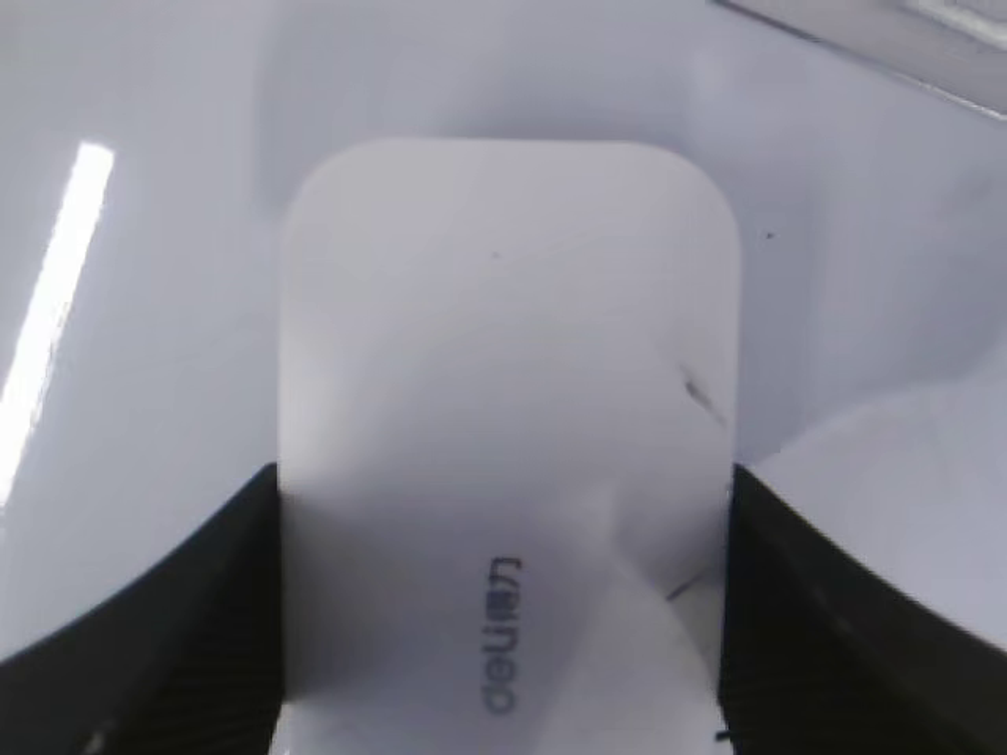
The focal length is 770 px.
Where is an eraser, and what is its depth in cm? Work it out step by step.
Location: (505, 392)
Edge pixels: (279, 447), (734, 447)
Apparent size = 734 - 279 = 455 px
Real size ≈ 6.2 cm
Distance from the camera = focal length · real size / apparent size = 770 · 6.2 / 455 = 10.5 cm
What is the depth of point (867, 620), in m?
0.076
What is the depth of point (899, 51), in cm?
13.1
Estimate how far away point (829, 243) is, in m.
0.139
